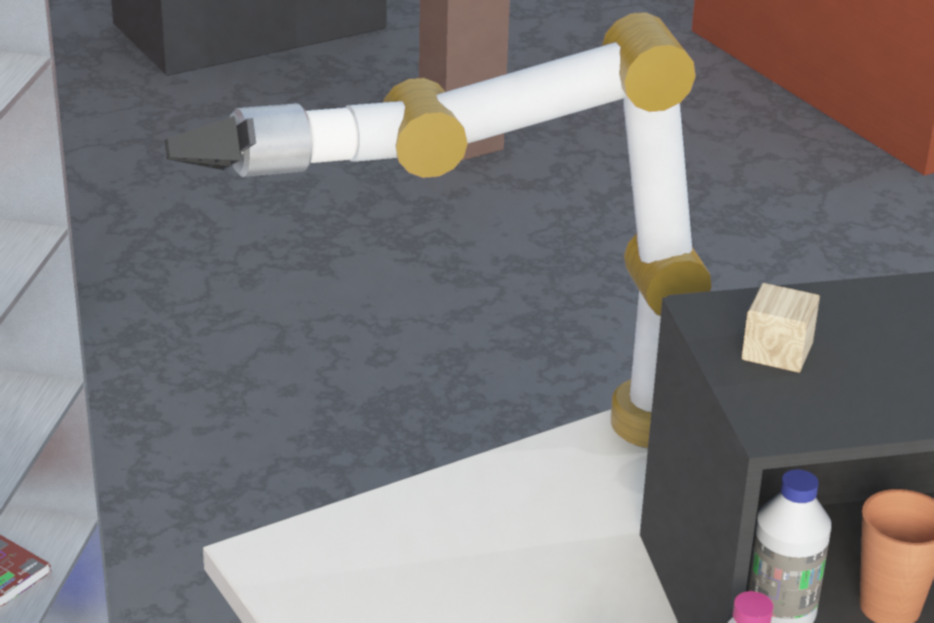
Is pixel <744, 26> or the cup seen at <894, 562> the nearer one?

The cup seen at <894, 562>.

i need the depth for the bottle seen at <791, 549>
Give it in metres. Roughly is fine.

Approximately 1.6 meters.

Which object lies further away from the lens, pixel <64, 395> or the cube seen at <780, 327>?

Pixel <64, 395>.

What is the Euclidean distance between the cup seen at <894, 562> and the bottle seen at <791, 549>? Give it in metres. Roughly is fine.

Approximately 0.1 meters.

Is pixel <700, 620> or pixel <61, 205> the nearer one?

Pixel <700, 620>.

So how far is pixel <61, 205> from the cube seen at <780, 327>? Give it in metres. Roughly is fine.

Approximately 1.0 meters.

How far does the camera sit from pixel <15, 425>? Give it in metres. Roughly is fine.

Approximately 2.3 meters.

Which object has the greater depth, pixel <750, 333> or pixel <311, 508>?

Pixel <311, 508>.

